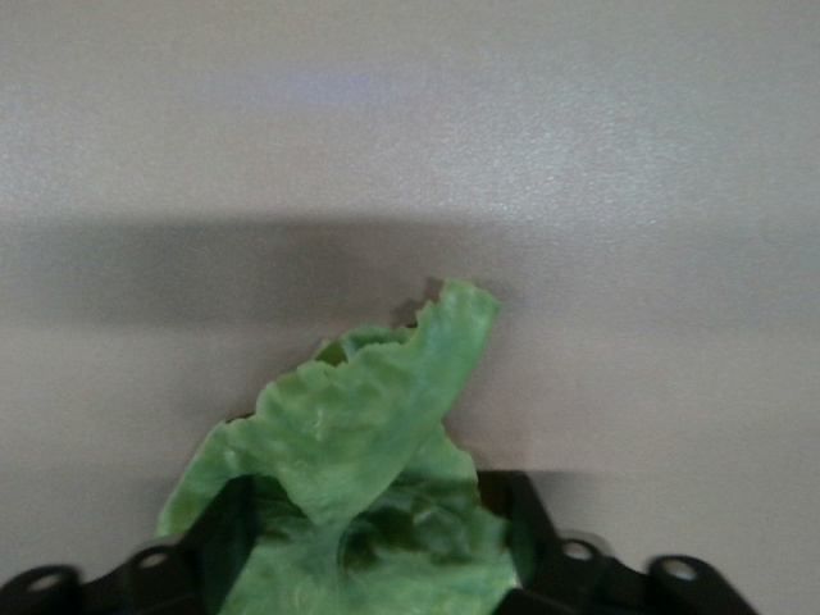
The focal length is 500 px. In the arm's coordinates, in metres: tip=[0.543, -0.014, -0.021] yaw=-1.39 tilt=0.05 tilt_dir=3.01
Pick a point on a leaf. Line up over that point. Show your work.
Leaf: pixel (360, 449)
Where the gripper would land: (380, 489)
Offset right in the image ≈ -0.002 m
Offset up in the image ≈ 0.027 m
Image right, in the arm's axes = (cos(yaw), sin(yaw)) = (cos(-1.39), sin(-1.39)) = (0.180, -0.984)
Image up, in the arm's axes = (-sin(yaw), cos(yaw)) = (0.984, 0.180)
Move = offset right · image right + offset up · image up = -0.002 · (0.180, -0.984) + 0.027 · (0.984, 0.180) = (0.026, 0.007) m
New position = tip + move = (0.543, -0.014) + (0.026, 0.007) = (0.569, -0.007) m
Length of the move = √(0.026² + 0.007²) = 0.027 m
Lined up already (within 0.02 m)? 0.027 ≥ 0.02, so no
